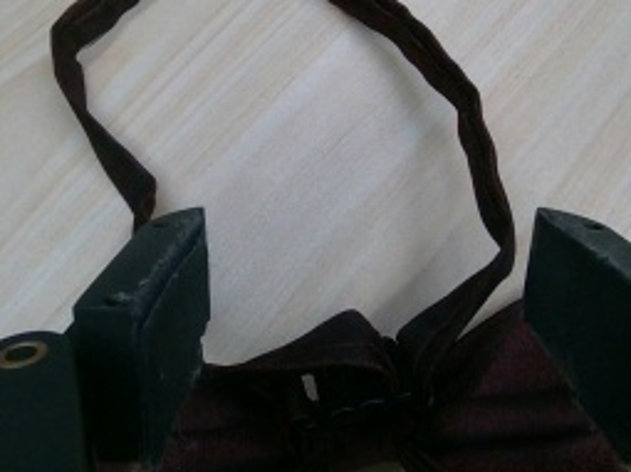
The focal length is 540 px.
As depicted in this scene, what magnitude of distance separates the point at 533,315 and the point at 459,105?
0.08m

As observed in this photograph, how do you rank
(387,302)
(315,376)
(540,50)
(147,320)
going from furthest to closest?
(540,50)
(387,302)
(315,376)
(147,320)

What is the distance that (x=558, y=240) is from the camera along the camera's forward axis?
89 mm

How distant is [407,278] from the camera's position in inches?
5.69

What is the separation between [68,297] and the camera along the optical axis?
147 millimetres

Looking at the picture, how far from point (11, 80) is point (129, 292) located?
139mm

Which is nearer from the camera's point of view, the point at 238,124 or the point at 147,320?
the point at 147,320

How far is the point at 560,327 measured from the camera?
8.9cm

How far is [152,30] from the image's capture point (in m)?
0.18

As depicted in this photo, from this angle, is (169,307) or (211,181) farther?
(211,181)

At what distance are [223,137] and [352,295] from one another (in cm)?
6.2

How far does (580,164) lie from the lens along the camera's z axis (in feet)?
0.50

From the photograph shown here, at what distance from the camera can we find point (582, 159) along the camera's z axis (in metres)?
0.15

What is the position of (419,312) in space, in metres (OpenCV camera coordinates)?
(0.027, 0.020, 0.141)

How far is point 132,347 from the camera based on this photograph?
67 mm

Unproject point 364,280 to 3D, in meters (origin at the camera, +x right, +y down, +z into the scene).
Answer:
(0.013, 0.012, 0.145)

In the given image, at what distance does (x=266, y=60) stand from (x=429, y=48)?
52 mm

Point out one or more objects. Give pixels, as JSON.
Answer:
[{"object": "dark brown bow tie", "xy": [379, 408]}]
